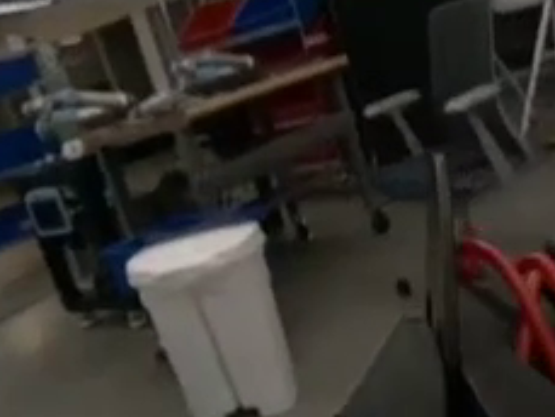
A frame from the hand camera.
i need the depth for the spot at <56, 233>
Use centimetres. The depth is 397.7 cm.
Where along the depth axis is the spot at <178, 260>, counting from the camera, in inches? Close to 100.4 in.
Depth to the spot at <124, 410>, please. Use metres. 3.088 m from the camera.
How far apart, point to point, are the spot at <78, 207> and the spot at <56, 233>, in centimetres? Straight line: 21.6 cm.
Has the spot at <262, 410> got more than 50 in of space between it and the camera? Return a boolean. true
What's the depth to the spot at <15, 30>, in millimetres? Depth: 5906 mm.
